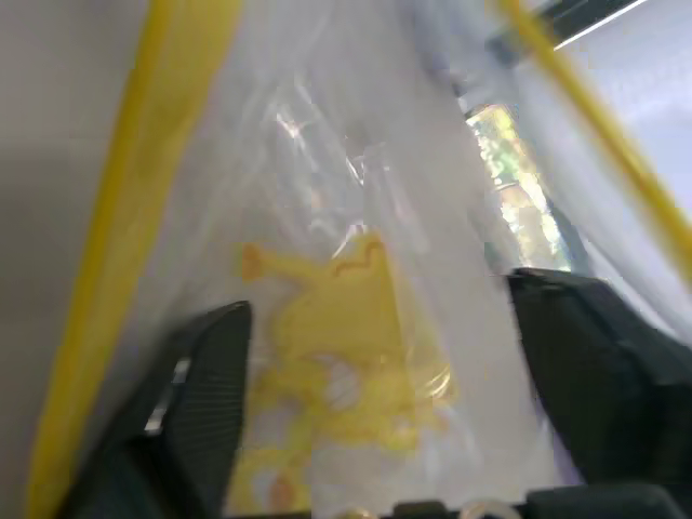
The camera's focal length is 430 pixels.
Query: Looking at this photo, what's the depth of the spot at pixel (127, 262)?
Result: 98 mm
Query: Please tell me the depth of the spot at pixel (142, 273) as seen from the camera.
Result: 98 mm
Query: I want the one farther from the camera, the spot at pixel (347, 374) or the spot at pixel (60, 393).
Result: The spot at pixel (347, 374)
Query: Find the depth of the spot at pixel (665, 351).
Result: 61 mm
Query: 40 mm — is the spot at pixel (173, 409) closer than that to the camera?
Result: No
